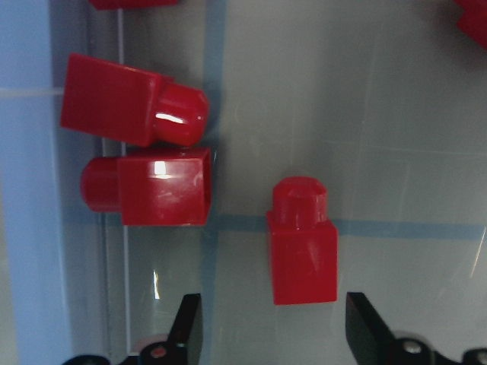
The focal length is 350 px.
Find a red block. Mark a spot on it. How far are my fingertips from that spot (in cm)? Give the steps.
Where the fingertips would meet: at (272, 310), depth ≈ 16.0 cm
Red block: at (303, 250), depth ≈ 16.1 cm
Ahead = object depth - fingertip depth = 16.1 - 16.0 = 0.1 cm
Right of the fingertips ≈ 1.4 cm
Down from the fingertips ≈ -2.7 cm
Total distance = √(ahead² + right² + down²) = √(0.1² + 1.4² + (-2.7)²) = 3.0 cm
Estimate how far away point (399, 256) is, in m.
0.21
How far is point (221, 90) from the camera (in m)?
0.18
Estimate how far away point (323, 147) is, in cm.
19.0
